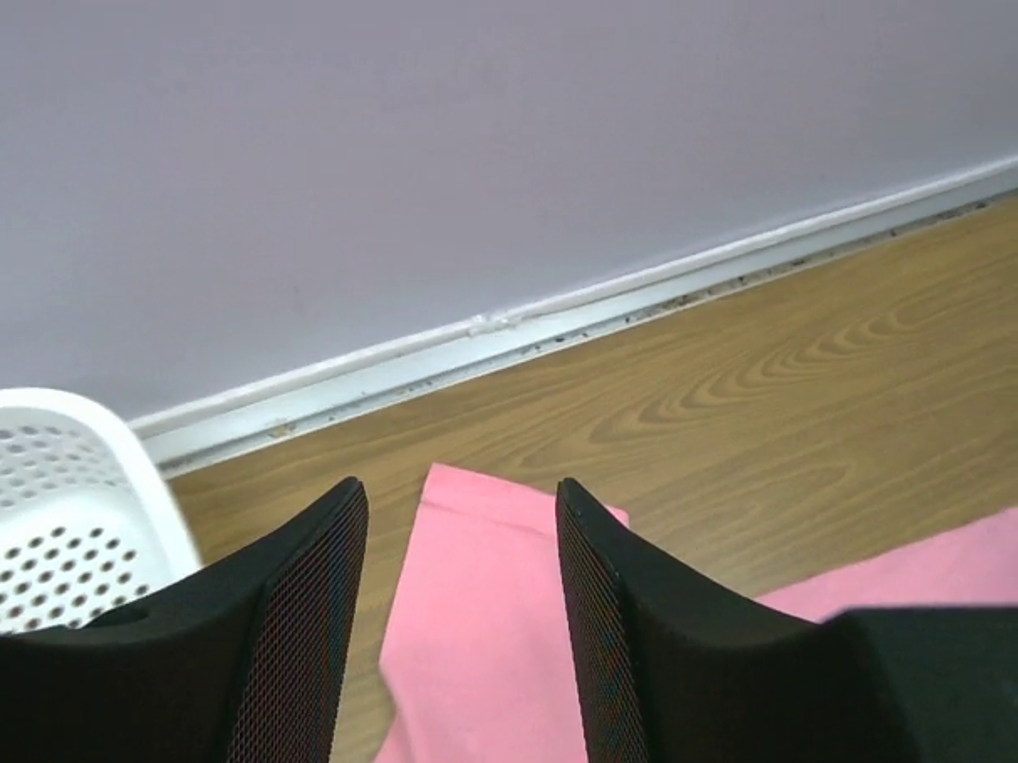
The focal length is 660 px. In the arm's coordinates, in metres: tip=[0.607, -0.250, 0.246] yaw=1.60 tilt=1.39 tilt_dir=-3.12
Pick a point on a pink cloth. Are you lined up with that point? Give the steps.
Pink cloth: pixel (475, 654)
Spot straight below the gripper: (458, 646)
Gap right in the picture ≈ 0.009 m
Gap up in the picture ≈ -0.004 m
Picture right, in the arm's axes = (cos(yaw), sin(yaw)) = (cos(1.60), sin(1.60)) = (-0.029, 1.000)
Picture up, in the arm's axes = (-sin(yaw), cos(yaw)) = (-1.000, -0.029)
Move = gap right · picture right + gap up · picture up = 0.009 · (-0.029, 1.000) + (-0.004) · (-1.000, -0.029) = (0.004, 0.009) m
New position = tip + move = (0.607, -0.250) + (0.004, 0.009) = (0.611, -0.241) m
Length of the move = √(0.004² + 0.009²) = 0.010 m
Lined up (within 0.02 m)? 0.010 < 0.02, so yes
